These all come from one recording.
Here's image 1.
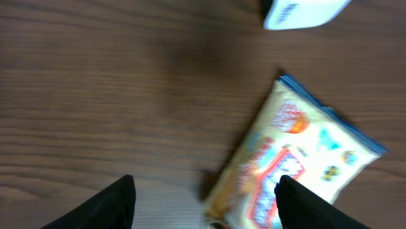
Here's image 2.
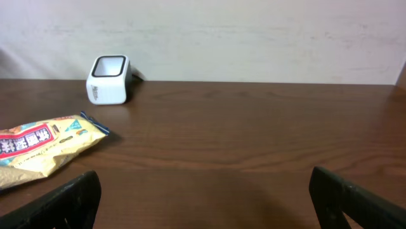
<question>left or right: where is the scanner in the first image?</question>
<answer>right</answer>
